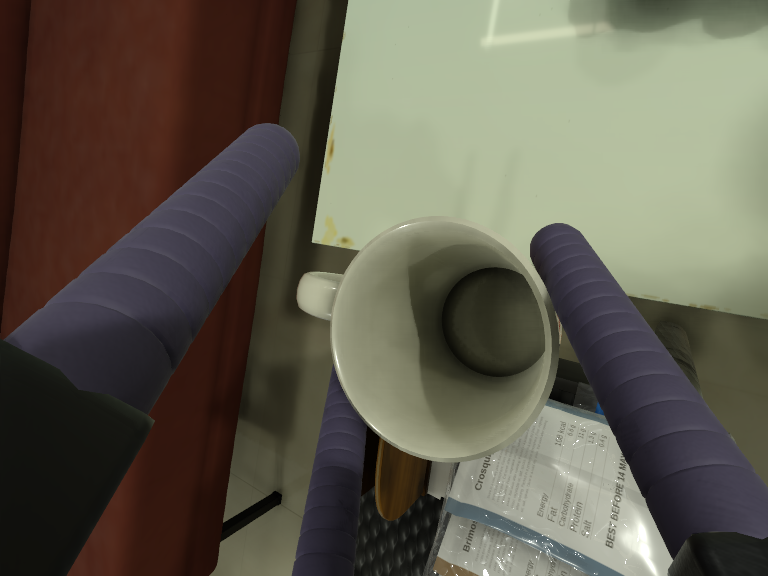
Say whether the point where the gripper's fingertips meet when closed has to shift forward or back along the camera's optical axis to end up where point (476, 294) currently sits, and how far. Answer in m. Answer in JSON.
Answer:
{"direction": "forward", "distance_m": 0.065}

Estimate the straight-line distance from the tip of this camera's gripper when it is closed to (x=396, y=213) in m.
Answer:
0.27

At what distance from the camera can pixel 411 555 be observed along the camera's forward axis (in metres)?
0.34

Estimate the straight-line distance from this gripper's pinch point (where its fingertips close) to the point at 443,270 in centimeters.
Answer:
5.3

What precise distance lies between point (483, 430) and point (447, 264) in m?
0.08

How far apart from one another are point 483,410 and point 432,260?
0.07 metres

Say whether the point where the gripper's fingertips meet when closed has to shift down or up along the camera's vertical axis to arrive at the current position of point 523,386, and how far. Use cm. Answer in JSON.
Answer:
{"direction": "down", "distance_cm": 5.0}

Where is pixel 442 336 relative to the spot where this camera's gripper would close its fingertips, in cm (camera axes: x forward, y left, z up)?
(7.2, -2.8, -3.7)

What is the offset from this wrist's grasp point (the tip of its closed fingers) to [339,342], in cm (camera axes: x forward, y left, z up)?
(0.5, 2.0, -3.1)

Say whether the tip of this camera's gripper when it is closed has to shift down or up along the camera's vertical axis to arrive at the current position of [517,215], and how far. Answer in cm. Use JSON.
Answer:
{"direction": "up", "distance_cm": 5.4}

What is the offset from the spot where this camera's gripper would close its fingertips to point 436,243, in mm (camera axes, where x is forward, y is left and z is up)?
(7, -16, 7)

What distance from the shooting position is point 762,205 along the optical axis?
0.26 meters

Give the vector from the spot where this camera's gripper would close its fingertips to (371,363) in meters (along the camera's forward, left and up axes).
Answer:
(0.016, 0.009, -0.041)

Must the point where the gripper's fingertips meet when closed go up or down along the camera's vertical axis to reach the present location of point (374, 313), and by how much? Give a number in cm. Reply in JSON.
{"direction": "down", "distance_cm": 2.1}

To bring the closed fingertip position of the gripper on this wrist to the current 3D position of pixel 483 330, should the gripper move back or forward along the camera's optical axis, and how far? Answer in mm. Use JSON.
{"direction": "forward", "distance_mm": 63}

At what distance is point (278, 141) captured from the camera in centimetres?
10.0

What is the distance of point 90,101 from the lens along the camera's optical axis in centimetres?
68.8

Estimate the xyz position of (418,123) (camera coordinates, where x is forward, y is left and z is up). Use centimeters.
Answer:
(39.2, -3.5, 16.5)

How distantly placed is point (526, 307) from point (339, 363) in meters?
0.10

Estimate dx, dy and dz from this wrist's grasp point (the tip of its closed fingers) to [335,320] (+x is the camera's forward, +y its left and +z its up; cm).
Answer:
(0.4, 2.2, -2.2)
